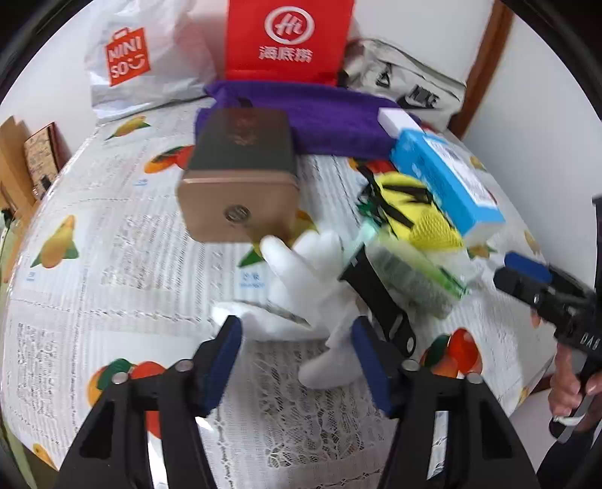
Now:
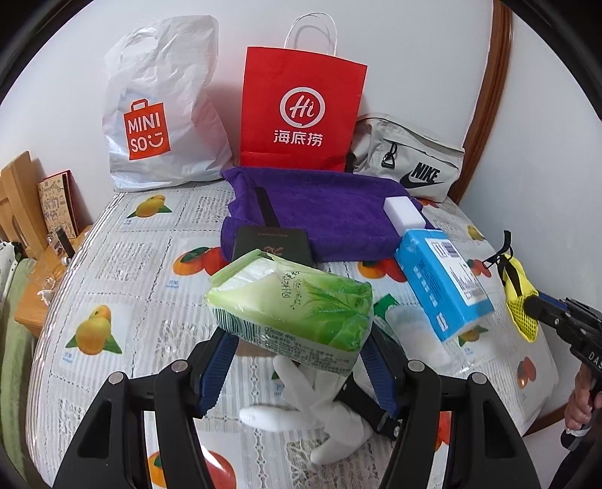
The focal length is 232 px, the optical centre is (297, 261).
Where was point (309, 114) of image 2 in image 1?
[297, 31]
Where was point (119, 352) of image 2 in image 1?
[77, 256]
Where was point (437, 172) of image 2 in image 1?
[435, 98]
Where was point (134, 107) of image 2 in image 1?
[115, 37]
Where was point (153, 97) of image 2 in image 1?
[134, 25]
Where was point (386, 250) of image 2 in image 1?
[379, 148]
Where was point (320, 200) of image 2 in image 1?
[308, 108]
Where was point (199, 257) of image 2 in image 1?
[172, 155]
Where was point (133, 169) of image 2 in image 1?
[114, 96]
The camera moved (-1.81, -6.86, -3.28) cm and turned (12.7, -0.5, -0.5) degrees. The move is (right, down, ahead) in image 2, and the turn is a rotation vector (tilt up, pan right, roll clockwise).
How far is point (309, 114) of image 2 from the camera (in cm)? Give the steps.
Same point in image 1: (297, 31)
Lens distortion: too large to triangulate
Depth ≈ 37.7 cm
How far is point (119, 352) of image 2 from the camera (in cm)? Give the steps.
Same point in image 1: (77, 256)
Lens distortion: too large to triangulate
Depth ≈ 17.3 cm
